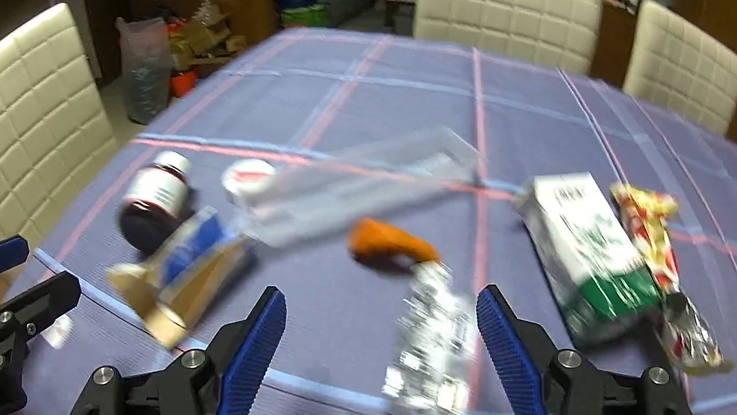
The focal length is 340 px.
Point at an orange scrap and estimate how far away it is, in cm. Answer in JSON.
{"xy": [387, 243], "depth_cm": 17.6}
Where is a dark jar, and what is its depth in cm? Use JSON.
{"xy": [154, 202], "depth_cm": 16.6}
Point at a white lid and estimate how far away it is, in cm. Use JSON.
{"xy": [247, 178], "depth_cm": 22.4}
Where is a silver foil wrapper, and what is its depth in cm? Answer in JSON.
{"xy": [431, 351], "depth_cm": 13.0}
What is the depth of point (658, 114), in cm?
41.5
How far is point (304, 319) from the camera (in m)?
0.166
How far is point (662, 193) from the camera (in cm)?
25.9
